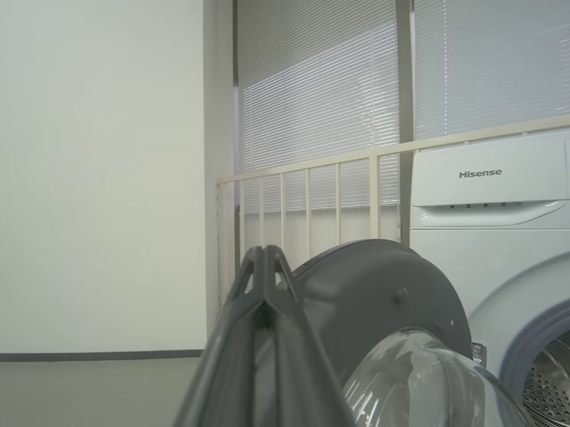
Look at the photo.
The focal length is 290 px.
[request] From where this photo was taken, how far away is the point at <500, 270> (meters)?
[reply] The camera sees the point at <500, 270> at a depth of 0.445m.
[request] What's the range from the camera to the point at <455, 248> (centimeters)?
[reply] The point at <455, 248> sits 48.4cm from the camera.
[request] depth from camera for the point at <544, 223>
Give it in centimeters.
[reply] The camera sees the point at <544, 223> at a depth of 41.7cm.
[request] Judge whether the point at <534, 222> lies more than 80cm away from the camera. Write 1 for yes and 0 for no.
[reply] 0
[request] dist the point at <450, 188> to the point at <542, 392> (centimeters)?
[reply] The point at <542, 392> lies at a distance from the point at <450, 188> of about 34.4cm.
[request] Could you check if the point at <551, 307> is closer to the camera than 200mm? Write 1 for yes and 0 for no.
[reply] 0
